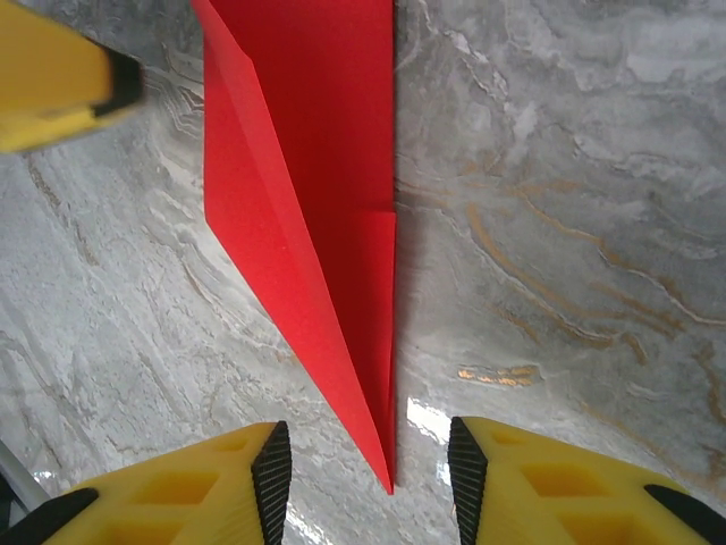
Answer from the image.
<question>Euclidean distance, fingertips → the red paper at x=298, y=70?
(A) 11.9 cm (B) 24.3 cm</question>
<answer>A</answer>
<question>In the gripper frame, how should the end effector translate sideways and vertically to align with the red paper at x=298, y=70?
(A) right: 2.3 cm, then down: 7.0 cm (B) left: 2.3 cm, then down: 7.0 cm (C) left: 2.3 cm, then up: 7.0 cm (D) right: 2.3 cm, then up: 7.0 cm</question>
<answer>C</answer>
